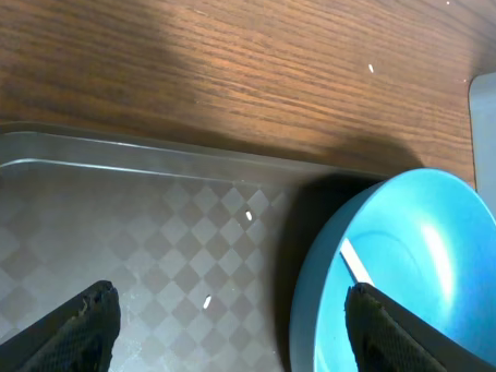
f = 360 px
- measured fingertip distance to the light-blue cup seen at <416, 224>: 22.9 cm.
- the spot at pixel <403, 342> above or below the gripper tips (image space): Below.
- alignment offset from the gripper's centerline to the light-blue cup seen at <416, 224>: 14.4 cm to the right / 8.1 cm down.
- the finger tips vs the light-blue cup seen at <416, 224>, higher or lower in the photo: Lower.
